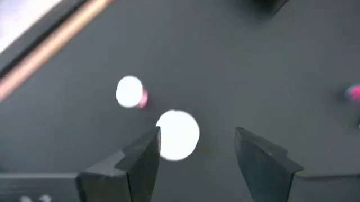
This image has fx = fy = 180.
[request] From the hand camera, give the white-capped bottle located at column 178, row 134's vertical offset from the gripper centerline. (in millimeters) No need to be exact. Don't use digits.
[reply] down by forty-two millimetres
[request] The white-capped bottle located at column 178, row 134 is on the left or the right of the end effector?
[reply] left
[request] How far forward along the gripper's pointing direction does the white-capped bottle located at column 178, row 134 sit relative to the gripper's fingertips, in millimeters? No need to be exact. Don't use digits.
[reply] seventy-two millimetres
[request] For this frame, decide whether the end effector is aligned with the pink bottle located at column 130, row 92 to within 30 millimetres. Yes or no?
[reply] no
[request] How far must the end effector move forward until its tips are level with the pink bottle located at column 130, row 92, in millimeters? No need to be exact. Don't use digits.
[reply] eighty-eight millimetres
